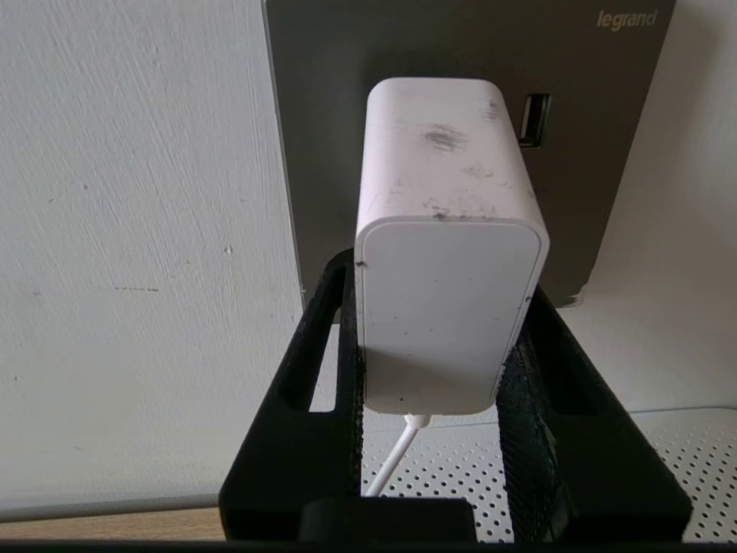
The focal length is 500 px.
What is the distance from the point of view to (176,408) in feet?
0.65

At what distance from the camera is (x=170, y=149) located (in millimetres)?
136

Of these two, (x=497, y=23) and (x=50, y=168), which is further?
(x=50, y=168)

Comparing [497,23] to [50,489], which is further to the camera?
[50,489]

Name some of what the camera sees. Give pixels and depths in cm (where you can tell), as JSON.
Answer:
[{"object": "dark grey wall socket", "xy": [426, 46], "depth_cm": 11.2}, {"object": "white adapter", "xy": [451, 307]}]

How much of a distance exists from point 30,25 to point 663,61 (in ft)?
0.50

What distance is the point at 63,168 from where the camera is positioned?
139mm

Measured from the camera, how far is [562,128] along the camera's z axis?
12.4cm

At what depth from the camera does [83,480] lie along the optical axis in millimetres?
228

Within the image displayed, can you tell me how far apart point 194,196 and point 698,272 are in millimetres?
161

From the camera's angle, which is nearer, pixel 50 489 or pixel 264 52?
pixel 264 52

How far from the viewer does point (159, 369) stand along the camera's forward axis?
0.19m

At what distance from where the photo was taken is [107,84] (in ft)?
0.41

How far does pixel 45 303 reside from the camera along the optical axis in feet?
0.55

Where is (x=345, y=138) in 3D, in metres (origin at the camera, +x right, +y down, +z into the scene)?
(-0.006, -0.034, 0.124)

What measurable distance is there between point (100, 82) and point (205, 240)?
50mm

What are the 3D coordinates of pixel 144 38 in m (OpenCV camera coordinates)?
(-0.053, -0.056, 0.120)

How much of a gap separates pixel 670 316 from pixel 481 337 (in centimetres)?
11.4
